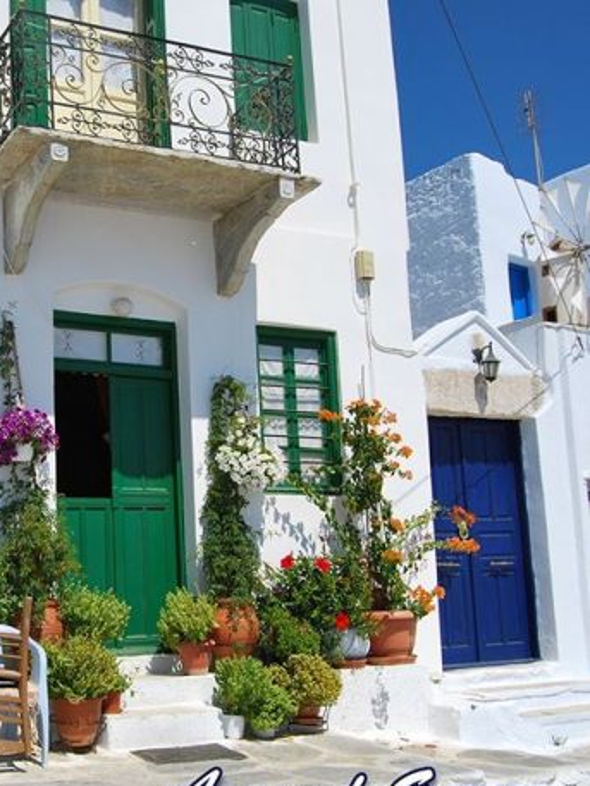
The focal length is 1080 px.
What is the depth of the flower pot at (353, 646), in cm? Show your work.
Opposite edges: (353, 628), (353, 668)
Physical size ≈ 33.4 cm
Apparent size = 668 - 628 = 40 px
Distance from the camera = focal length × physical size / apparent size = 1080 × 33.4 / 40 = 901.8 cm
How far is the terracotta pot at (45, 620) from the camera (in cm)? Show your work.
Opposite edges: (48, 599), (48, 642)
Physical size ≈ 32.6 cm
Apparent size = 642 - 599 = 43 px
Distance from the camera = focal length × physical size / apparent size = 1080 × 32.6 / 43 = 818.8 cm
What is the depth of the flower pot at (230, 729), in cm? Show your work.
Opposite edges: (232, 714), (232, 741)
Physical size ≈ 20.6 cm
Apparent size = 741 - 714 = 27 px
Distance from the camera = focal length × physical size / apparent size = 1080 × 20.6 / 27 = 824.0 cm
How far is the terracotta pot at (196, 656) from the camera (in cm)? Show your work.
Opposite edges: (177, 655), (212, 655)
Physical size ≈ 28.6 cm
Apparent size = 212 - 177 = 35 px
Distance from the camera = focal length × physical size / apparent size = 1080 × 28.6 / 35 = 882.5 cm
